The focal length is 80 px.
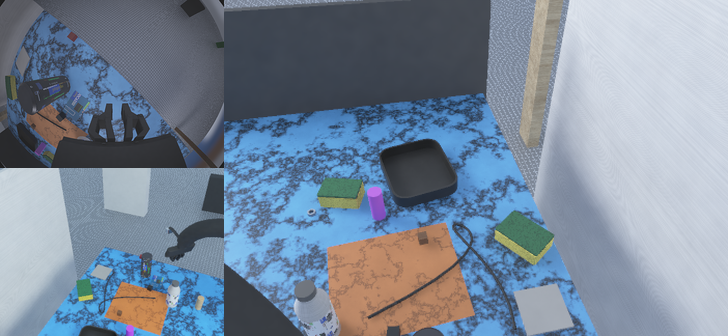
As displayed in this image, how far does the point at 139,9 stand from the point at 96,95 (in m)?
1.179

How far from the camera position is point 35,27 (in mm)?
168

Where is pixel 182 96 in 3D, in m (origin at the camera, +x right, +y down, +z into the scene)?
(1.071, 0.183, 0.954)

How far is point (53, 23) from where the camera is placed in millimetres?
174

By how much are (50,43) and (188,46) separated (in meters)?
1.584

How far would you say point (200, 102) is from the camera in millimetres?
1011

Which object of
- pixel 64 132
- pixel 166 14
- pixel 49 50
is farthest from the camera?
pixel 166 14

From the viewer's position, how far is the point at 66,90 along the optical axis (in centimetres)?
18.4

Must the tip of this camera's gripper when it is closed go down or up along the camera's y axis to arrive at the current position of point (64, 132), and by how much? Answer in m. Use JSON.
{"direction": "down", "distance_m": 0.136}

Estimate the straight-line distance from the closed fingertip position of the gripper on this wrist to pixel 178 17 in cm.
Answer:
164.8

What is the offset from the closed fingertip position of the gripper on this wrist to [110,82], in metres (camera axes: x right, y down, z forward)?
(-0.011, -0.042, 0.080)

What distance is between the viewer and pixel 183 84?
924 millimetres

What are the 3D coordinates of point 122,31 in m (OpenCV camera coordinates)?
(0.116, -0.570, 0.795)

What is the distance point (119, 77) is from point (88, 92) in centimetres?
9.1

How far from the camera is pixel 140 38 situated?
81.3 centimetres

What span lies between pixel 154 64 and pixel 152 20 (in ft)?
1.933

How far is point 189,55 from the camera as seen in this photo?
0.855 meters

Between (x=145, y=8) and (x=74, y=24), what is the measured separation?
36.97 inches

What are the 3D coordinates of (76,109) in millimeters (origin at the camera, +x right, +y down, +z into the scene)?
(-102, 75, 220)

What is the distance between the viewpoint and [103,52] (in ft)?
2.721

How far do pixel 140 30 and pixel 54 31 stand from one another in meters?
0.915

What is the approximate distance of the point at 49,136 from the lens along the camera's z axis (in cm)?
24.0

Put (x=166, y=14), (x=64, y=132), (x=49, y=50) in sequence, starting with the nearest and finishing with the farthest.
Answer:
(x=49, y=50) → (x=64, y=132) → (x=166, y=14)

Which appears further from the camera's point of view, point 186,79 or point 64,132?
point 186,79

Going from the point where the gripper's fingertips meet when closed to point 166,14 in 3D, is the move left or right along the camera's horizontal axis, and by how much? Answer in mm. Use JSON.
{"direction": "right", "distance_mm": 785}

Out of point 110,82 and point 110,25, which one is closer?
point 110,82

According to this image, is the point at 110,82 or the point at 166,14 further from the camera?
the point at 166,14
